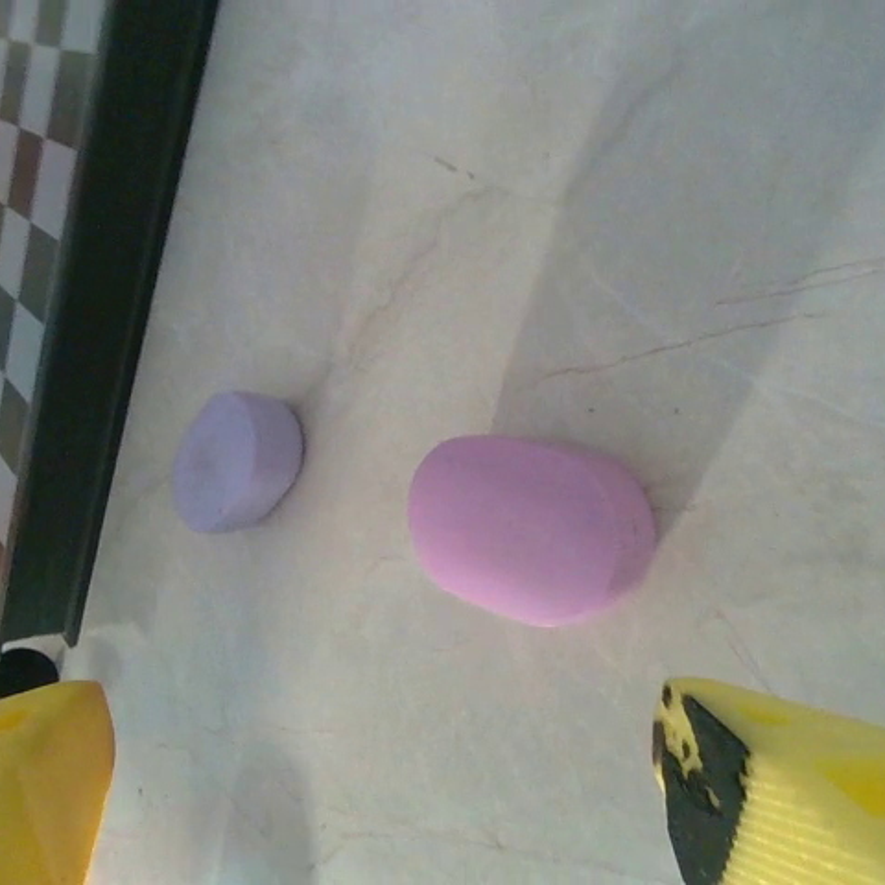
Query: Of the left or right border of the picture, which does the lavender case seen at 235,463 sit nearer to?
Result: left
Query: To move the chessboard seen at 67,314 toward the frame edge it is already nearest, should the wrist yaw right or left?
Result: right
